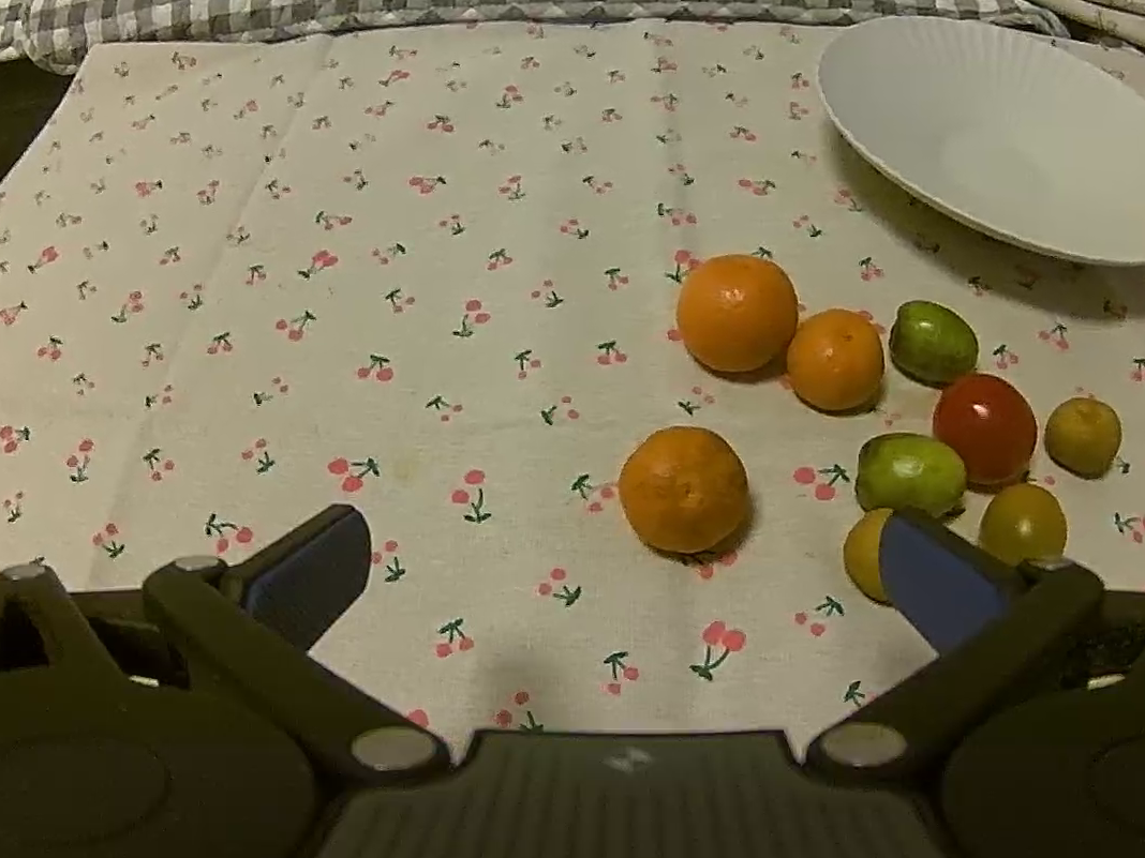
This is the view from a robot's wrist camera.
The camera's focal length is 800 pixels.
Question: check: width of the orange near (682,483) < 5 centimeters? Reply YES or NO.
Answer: YES

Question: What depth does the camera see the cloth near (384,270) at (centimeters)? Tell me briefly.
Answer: It's roughly 31.6 centimeters from the lens.

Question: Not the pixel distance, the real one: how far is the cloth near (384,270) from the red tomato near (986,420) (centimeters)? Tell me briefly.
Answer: Approximately 23.4 centimeters.

